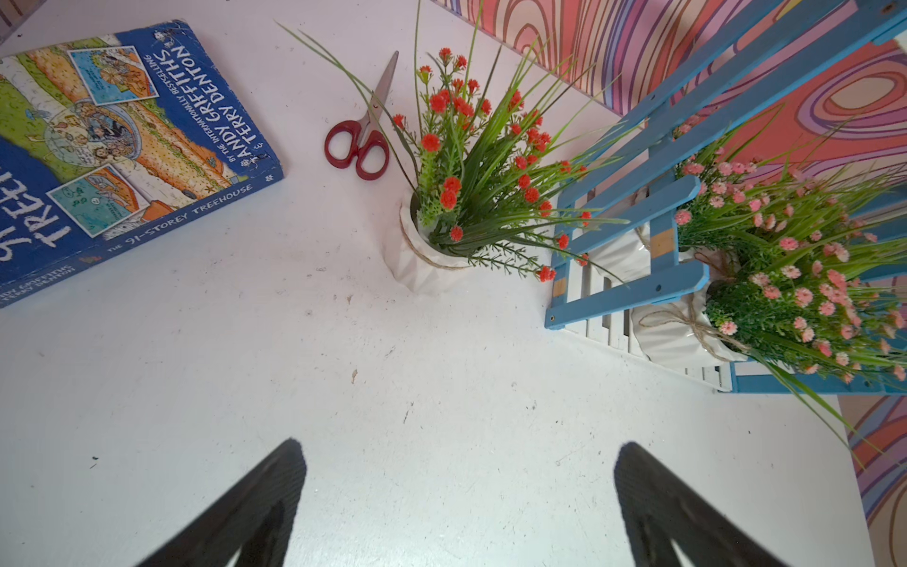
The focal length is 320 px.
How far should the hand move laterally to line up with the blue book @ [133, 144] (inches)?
It's 9.4 in left.

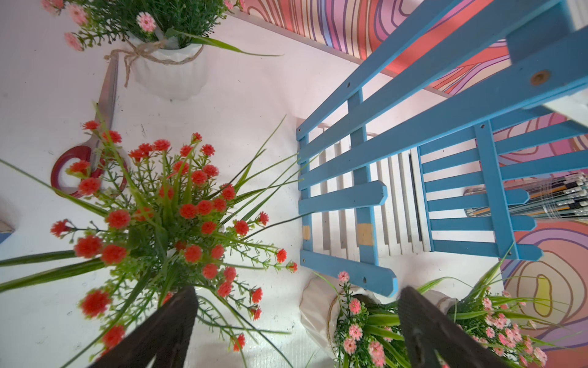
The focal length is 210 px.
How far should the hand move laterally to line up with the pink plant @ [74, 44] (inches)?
It's 6.1 in left.

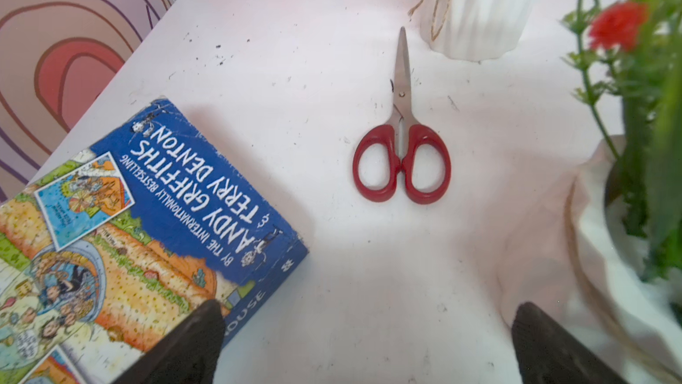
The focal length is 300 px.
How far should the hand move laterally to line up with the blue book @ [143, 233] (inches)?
It's 4.5 in left.

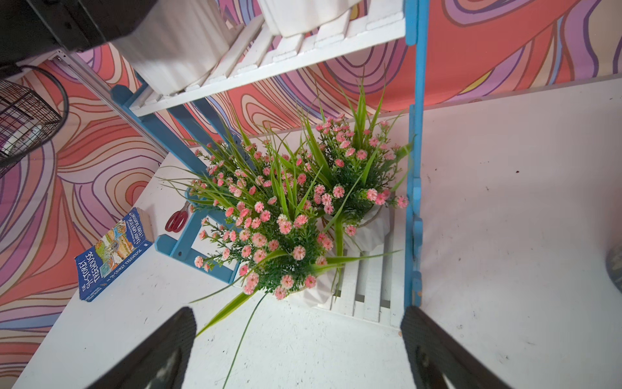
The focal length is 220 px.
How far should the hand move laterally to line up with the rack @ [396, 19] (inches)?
It's 2.0 in right.

